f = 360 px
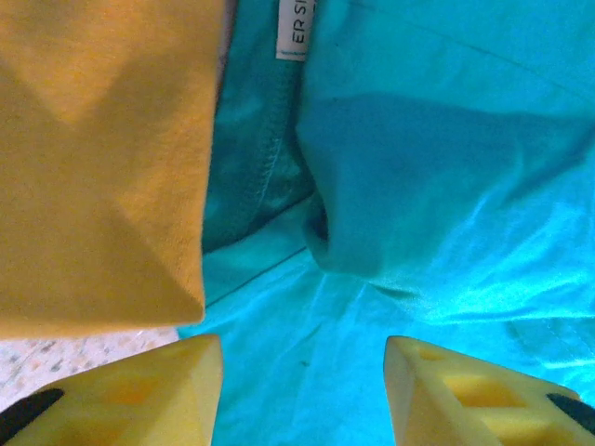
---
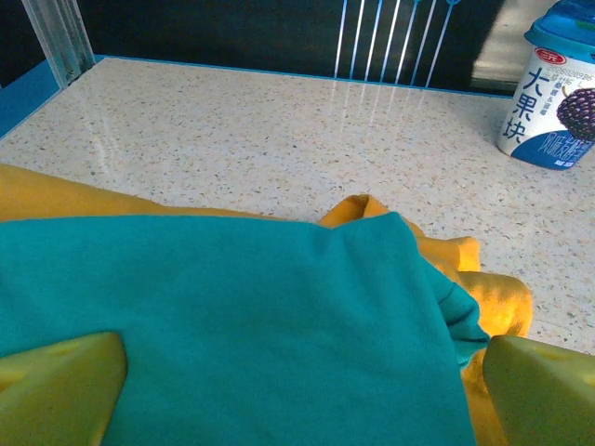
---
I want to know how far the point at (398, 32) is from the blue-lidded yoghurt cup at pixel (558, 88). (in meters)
0.193 m
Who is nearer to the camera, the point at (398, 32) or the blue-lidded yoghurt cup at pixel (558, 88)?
the blue-lidded yoghurt cup at pixel (558, 88)
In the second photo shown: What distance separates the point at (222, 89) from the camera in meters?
0.374 m
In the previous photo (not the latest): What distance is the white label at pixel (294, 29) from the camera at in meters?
0.115 m
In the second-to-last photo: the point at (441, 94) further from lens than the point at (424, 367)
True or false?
true
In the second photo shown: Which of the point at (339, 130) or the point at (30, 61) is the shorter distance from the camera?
the point at (339, 130)
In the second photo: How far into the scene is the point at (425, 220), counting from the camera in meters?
0.252 m
